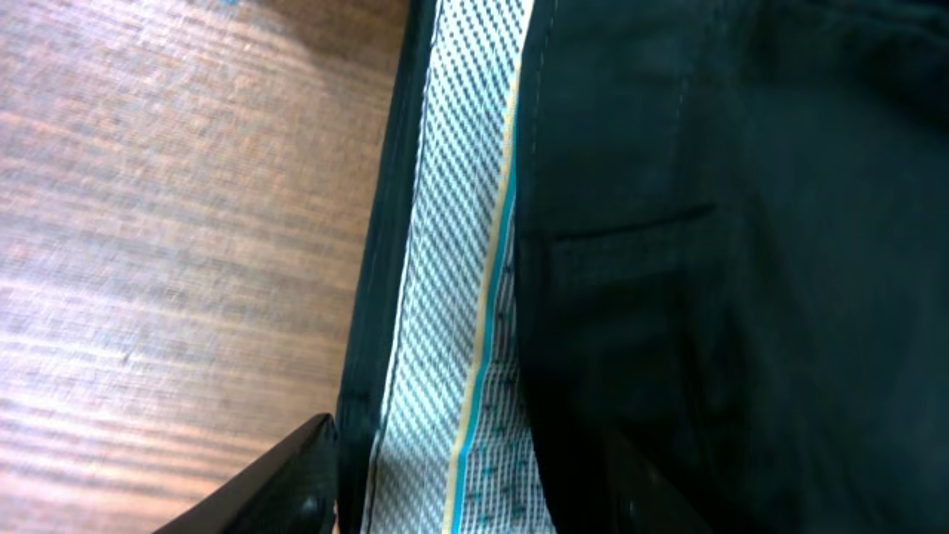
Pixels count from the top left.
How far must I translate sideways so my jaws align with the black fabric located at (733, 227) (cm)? right by 7
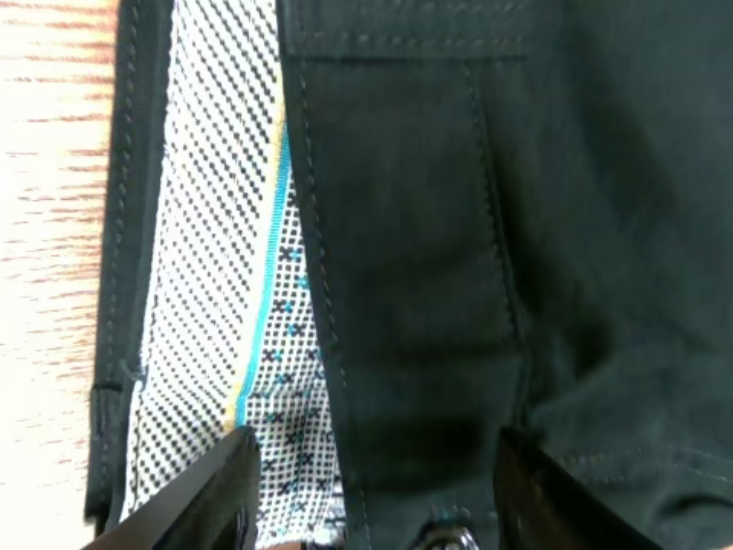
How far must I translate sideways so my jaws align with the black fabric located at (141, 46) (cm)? left by 4
